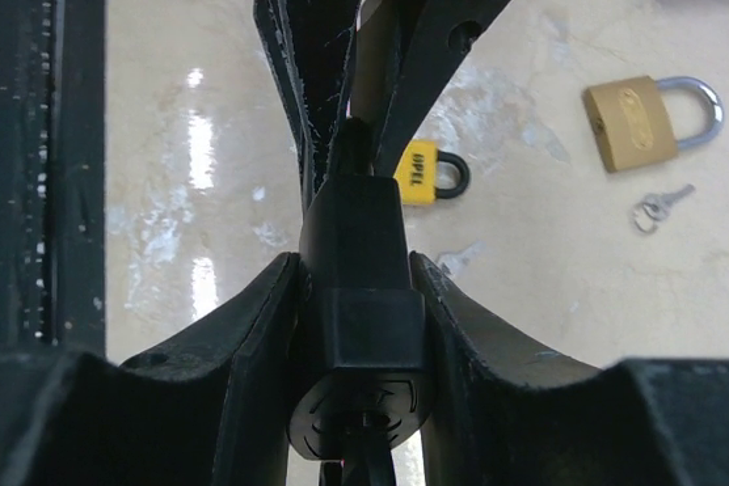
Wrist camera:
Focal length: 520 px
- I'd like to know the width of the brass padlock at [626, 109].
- 0.063 metres.
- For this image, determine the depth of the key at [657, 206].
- 0.379 metres.
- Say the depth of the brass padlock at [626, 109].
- 0.375 metres.
